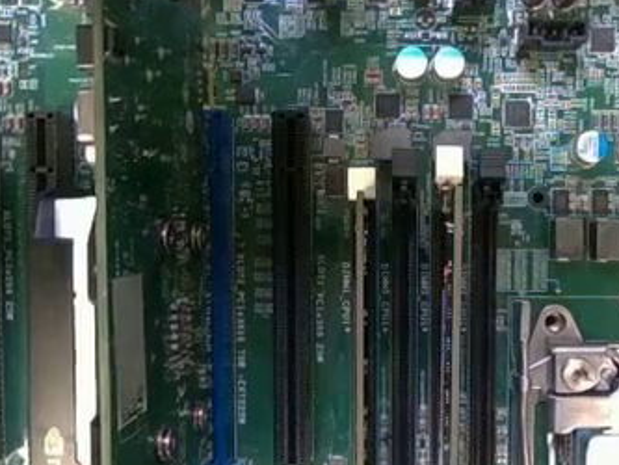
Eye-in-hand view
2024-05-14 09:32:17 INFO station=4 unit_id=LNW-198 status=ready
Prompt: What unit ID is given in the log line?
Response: LNW-198

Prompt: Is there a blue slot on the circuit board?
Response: Yes, there is.

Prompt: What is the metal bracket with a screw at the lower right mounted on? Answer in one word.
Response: Motherboard

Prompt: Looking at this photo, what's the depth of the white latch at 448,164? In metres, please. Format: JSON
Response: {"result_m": 0.166}

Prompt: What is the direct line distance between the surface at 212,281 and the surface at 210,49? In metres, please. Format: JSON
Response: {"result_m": 0.060}

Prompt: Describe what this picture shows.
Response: A close-up of a green computer motherboard with black and blue expansion slots, memory slots with white and black latches, and a metal bracket at the lower right.

